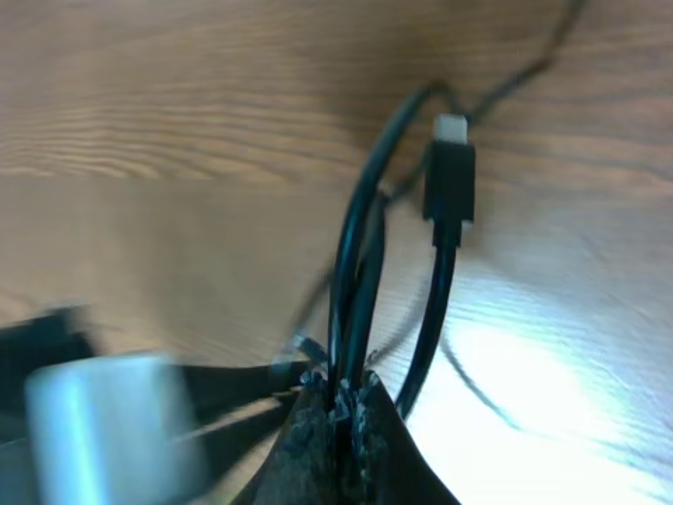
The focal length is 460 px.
[INFO] measured depth of the point at (213,91): 16 inches.
[INFO] camera-to-point at (196,274) distance: 18 inches.
[INFO] camera depth of the point at (604,156): 10 inches.
[INFO] farther from lens, the point at (349,142) or the point at (206,373): The point at (349,142).
[INFO] far object the point at (229,331) vs the point at (586,124): The point at (229,331).
